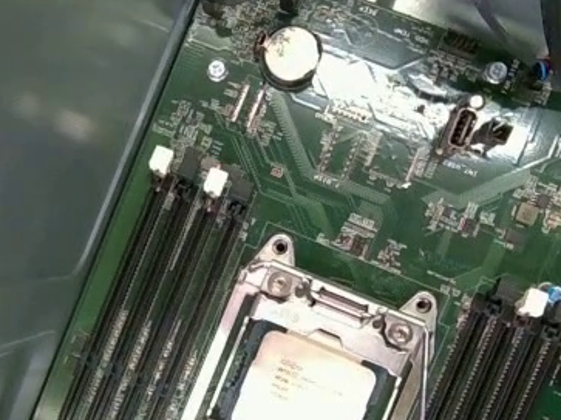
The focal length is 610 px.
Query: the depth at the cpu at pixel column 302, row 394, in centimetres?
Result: 21.4 cm
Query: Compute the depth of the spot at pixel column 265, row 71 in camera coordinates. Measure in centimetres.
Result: 23.1 cm
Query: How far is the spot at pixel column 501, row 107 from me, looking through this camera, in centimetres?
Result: 23.2 cm
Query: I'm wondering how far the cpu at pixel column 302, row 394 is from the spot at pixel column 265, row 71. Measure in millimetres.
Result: 118 mm
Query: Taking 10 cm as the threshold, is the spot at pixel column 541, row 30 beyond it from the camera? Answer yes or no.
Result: Yes
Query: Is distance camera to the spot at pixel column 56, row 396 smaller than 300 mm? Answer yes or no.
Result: Yes
